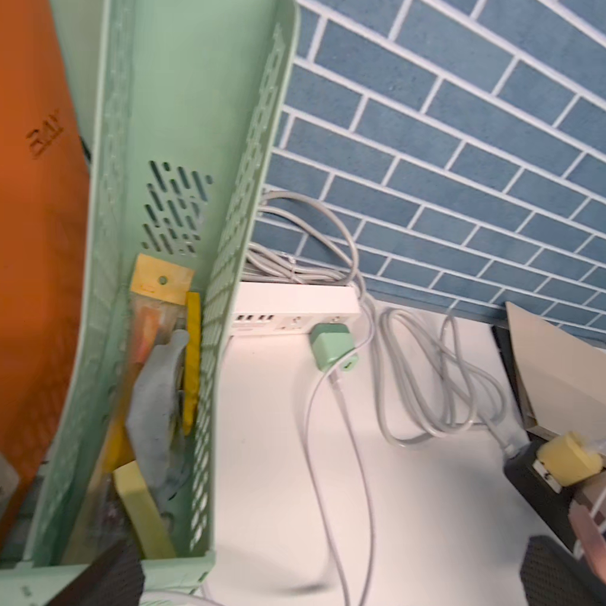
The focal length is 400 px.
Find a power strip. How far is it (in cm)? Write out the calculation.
Location: (276, 309)
Edge pixels: (295, 283), (295, 333)
Size in the image = 333 - 283 = 50 px
True size ≈ 5.3 cm
Depth = focal length * true size / size in the image = 400 * 5.3 / 50 = 42.4 cm
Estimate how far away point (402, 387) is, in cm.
45.7
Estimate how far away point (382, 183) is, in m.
0.462
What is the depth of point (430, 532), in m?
0.364
